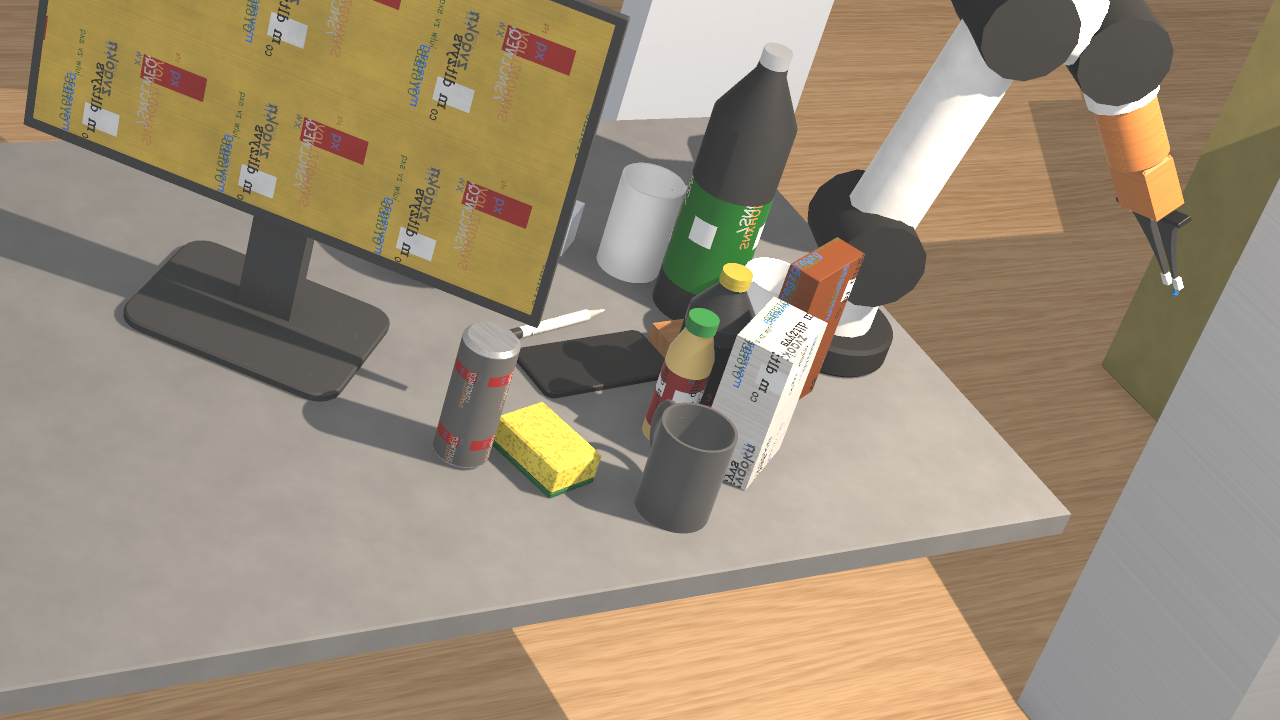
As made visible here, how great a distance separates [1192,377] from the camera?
275.1cm

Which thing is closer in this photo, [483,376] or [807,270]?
[483,376]

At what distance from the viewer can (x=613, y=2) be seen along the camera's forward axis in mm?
4538

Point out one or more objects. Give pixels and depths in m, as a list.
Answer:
- bottle [730,183]: 2.236 m

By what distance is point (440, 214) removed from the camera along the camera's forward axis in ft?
6.614

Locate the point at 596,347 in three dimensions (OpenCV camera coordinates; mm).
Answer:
(-44, -13, 2242)

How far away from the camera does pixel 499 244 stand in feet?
6.609

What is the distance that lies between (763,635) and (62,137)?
4.390 ft

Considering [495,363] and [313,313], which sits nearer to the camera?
[495,363]

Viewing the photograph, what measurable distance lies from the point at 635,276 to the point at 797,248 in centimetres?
24.3

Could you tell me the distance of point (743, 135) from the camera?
220.6cm

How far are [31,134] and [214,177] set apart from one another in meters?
1.634

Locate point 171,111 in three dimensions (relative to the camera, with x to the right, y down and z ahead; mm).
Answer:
(-428, -227, 2041)

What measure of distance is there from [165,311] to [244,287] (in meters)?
0.080

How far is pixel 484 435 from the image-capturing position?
2.020 metres

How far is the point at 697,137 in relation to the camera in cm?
267.4

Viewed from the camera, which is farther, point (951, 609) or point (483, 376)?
point (951, 609)

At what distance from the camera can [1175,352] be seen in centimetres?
373.0
